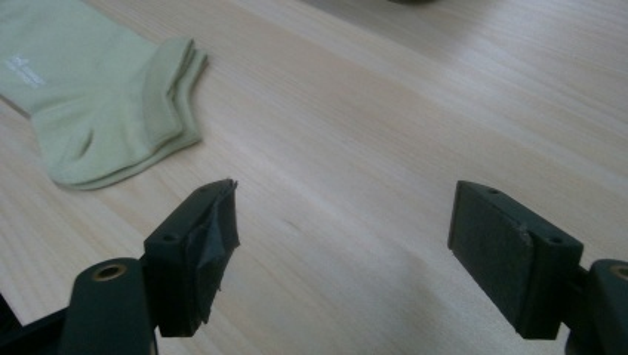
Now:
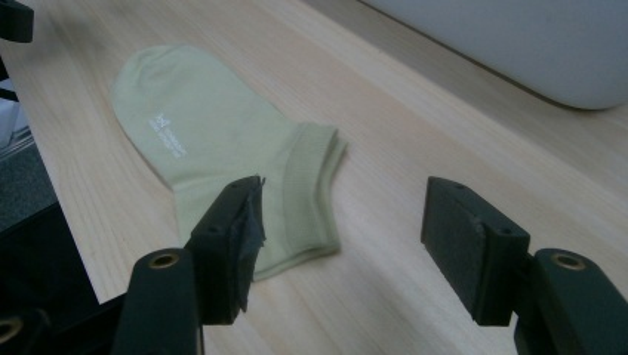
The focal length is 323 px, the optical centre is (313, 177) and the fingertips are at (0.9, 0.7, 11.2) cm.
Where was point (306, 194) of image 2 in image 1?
[160, 92]
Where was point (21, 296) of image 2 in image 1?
out of view
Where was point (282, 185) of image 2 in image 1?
[141, 93]
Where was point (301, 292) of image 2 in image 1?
[167, 182]
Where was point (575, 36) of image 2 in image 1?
out of view
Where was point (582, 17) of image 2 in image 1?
out of view
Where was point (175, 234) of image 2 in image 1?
[37, 155]
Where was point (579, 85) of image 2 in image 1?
out of view
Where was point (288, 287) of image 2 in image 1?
[154, 180]
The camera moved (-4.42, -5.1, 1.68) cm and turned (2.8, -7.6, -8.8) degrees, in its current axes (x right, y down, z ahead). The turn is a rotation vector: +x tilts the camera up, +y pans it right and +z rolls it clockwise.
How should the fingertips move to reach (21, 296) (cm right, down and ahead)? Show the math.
In image 1: out of view, so can't triangulate
Depth by eye ≈ 22.7 cm
Right of the camera ≈ -20.7 cm
Down from the camera ≈ 8.5 cm
From the fingertips = (right, down, depth) - fingertips = (-20.7, 8.5, 22.7) - (0.9, 0.7, 11.2) = (-21.6, 7.8, 11.5) cm
Would the fingertips close on that exact spot? no
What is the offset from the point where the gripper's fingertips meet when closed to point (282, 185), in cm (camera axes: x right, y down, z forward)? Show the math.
In image 1: (141, 93)
Lens distortion: small
With the camera's turn undone = (141, 93) rotated by (-2.8, 7.6, 8.8) degrees = (207, 93)
Parallax in y = 93 - 185 = -92 px
Pixels from centre = 93 - 177 = -84 px
Depth = (focal length * move down - pixels from centre * move ahead) / parallax = (323 * (-5.1) - (-84) * 1.68) / (-92) = (-1647.3 - (-141.12)) / (-92) = -1506.18 / (-92) = 16.4 cm
Right of the camera = (x - centre x) * depth / focal length = (282 - 313) * 16.4 / 323 = -1.6 cm
Down from the camera = (y - centre y) * depth / focal length = (185 - 177) * 16.4 / 323 = 0.4 cm
From the fingertips = (right, down, depth) - fingertips = (-1.6, 0.4, 16.4) - (0.9, 0.7, 11.2) = (-2.5, -0.3, 5.2) cm
Would the fingertips close on that exact spot? no
